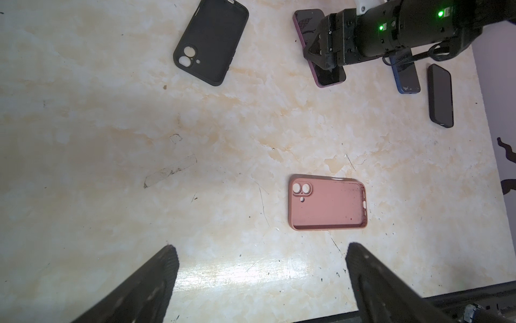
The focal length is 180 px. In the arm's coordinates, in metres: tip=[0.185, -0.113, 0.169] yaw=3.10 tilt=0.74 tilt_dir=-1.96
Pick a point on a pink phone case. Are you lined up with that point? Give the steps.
Pink phone case: pixel (326, 202)
Where the gripper would land if lowered straight down: (222, 221)
Gap right in the image: about 0.170 m
Gap up in the image: about 0.021 m
Image right, in the arm's axes = (cos(yaw), sin(yaw)) = (cos(3.10), sin(3.10)) = (-0.999, 0.042)
Image up, in the arm's axes = (-sin(yaw), cos(yaw)) = (-0.042, -0.999)
Move = gap right * image right + gap up * image up = 0.170 * (-0.999, 0.042) + 0.021 * (-0.042, -0.999) = (-0.171, -0.014) m
Target = tip + move = (0.185, -0.113) + (-0.171, -0.014) = (0.014, -0.127) m
Distance to move = sqrt((-0.171)^2 + (-0.014)^2) = 0.172 m
Lined up (within 0.02 m)? 0.172 >= 0.02, so no
